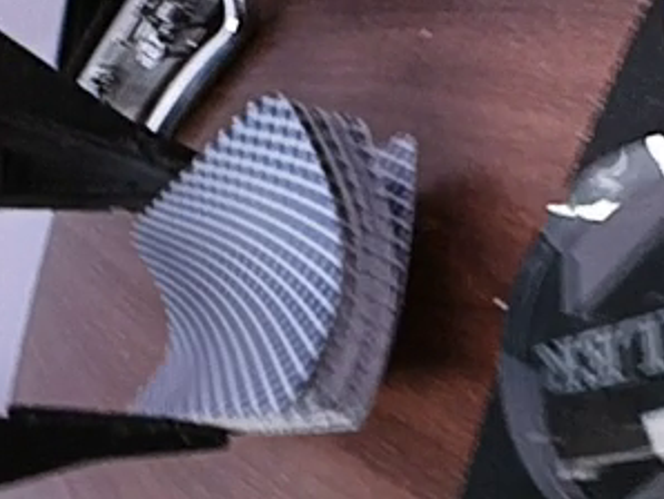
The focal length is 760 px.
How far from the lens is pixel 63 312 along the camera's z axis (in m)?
0.374

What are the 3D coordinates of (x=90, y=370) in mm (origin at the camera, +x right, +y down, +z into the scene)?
(-107, 52, 319)

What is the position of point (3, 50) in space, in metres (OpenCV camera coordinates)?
(-0.067, -0.042, 0.143)

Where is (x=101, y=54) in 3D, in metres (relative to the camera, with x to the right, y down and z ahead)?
(-0.096, -0.082, 0.299)

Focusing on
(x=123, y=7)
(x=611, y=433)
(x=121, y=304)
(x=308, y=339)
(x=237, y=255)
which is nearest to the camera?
(x=611, y=433)

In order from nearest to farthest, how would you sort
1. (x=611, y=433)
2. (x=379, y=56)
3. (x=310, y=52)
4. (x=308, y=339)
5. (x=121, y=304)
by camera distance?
(x=611, y=433) < (x=308, y=339) < (x=379, y=56) < (x=310, y=52) < (x=121, y=304)

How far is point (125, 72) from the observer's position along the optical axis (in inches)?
11.85

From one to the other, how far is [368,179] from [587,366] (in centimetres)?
5.4

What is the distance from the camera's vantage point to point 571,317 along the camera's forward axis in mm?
116

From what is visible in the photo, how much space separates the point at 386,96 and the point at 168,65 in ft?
0.430

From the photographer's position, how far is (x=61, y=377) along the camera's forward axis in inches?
13.88

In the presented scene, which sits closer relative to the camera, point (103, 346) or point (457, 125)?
point (457, 125)

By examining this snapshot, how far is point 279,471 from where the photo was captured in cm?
18.5

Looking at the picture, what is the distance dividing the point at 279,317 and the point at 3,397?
1.313ft

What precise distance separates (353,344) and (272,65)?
0.446 feet

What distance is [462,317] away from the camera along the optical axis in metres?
0.147

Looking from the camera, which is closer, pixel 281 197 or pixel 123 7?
pixel 281 197

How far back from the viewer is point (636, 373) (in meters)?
0.104

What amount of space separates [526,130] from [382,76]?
55 millimetres

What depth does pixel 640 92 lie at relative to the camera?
121 mm

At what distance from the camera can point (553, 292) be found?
4.73 inches

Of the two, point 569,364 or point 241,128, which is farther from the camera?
point 241,128
